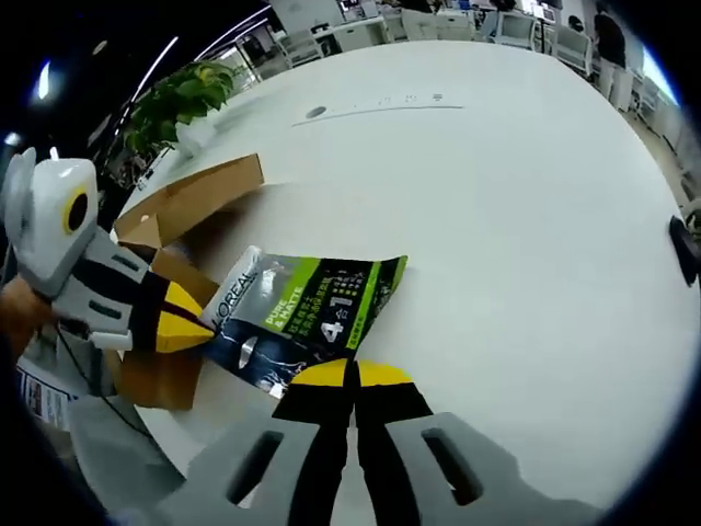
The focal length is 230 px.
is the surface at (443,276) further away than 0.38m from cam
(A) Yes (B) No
B
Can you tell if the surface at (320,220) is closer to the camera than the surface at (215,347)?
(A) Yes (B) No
B
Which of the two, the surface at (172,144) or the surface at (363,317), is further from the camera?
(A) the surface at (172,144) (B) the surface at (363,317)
A
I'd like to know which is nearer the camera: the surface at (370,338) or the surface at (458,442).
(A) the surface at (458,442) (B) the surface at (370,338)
A
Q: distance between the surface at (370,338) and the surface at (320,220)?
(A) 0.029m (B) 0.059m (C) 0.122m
C
